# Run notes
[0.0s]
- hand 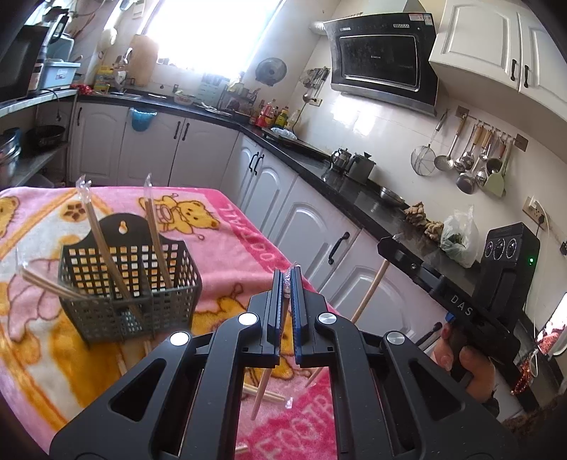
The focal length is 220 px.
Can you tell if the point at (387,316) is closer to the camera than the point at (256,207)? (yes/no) Yes
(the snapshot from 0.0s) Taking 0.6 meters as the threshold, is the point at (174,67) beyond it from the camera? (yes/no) Yes
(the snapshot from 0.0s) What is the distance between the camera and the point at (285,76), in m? Roughly 1.79 meters
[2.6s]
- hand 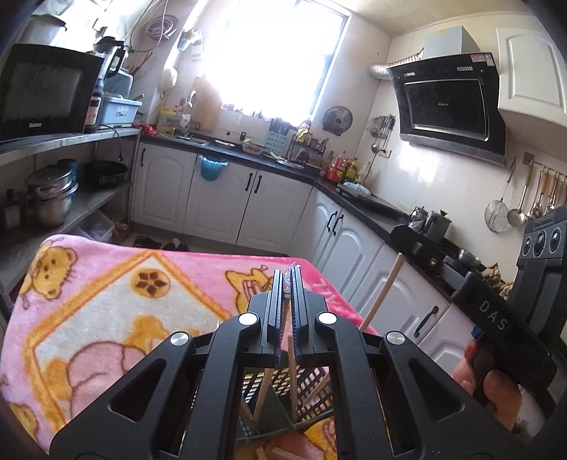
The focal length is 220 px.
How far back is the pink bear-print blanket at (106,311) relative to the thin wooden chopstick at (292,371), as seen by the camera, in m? Roughly 0.08 meters
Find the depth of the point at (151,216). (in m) Roughly 1.36 meters
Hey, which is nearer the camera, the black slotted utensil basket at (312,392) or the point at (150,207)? The black slotted utensil basket at (312,392)
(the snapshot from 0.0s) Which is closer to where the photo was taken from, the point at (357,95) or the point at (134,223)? The point at (134,223)
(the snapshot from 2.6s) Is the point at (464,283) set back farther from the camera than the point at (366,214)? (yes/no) No
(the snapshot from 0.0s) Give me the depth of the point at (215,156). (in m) Roughly 1.48 meters
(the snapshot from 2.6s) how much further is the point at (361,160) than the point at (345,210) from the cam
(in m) Roughly 0.80 meters
